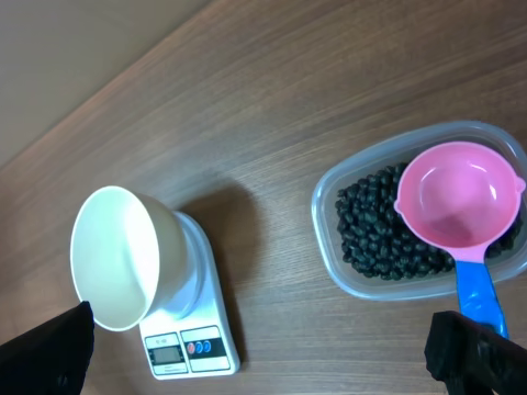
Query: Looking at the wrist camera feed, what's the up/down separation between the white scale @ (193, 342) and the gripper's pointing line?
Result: Go 283 millimeters down.
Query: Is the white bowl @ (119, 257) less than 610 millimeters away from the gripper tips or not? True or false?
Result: True.
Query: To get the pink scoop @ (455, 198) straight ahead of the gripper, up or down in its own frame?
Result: The gripper should go down.
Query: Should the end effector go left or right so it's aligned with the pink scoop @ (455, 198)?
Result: Right, that's it.
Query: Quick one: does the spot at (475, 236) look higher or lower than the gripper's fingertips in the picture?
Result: The spot at (475, 236) is higher in the picture.
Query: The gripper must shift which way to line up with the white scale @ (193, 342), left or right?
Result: From what I can see, left.
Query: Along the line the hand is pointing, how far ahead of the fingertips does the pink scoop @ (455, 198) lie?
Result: Close to 170 millimeters.
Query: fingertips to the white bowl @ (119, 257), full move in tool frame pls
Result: Go 200 millimeters left, 200 millimeters down and 325 millimeters forward.
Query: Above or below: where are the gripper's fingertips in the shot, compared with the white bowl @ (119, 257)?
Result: The gripper's fingertips appear below the white bowl @ (119, 257) in the shot.
